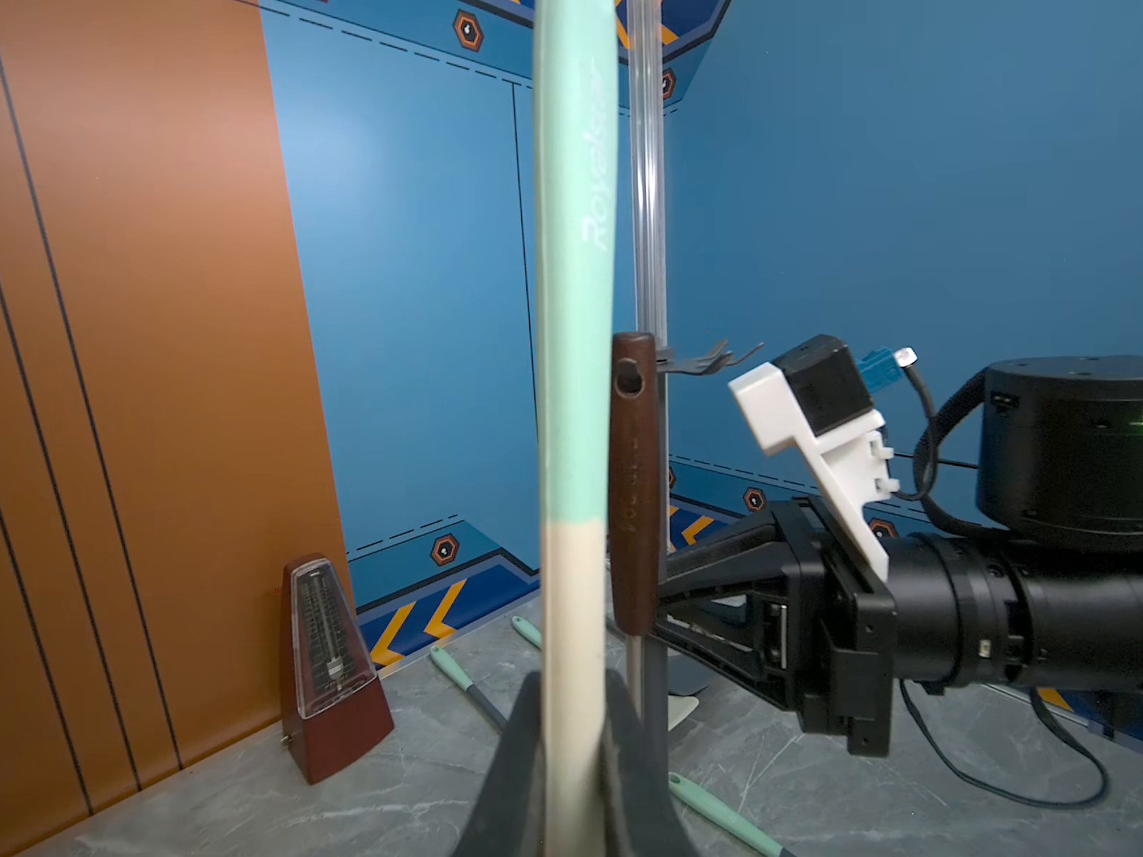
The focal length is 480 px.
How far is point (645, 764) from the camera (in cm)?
6.1
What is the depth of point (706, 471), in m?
0.912
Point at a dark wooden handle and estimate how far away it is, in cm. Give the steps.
Location: (635, 438)
Endpoints: (636, 332), (636, 635)
Span in the image = 635 - 332 = 303 px
True span: about 11.4 cm
Distance = focal length * true span / span in the image = 480 * 11.4 / 303 = 18.1 cm
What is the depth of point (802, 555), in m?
0.201
